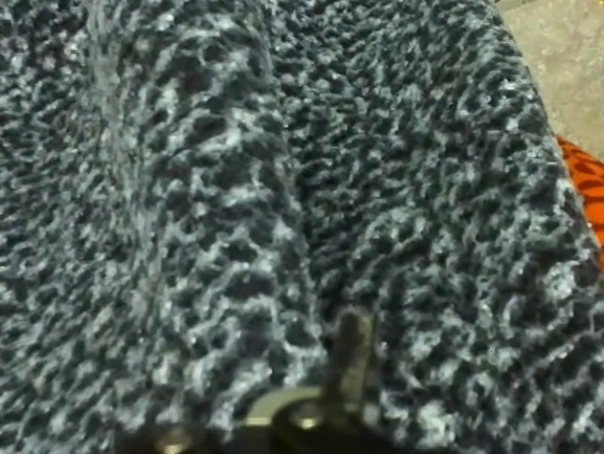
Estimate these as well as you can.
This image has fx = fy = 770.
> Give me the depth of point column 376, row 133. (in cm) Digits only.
34.6
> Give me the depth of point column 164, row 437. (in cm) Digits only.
11.1
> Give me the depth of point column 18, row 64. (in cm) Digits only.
43.1
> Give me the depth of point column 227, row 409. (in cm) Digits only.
19.8
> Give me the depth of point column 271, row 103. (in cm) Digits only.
26.7
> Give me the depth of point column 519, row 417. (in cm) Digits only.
21.7
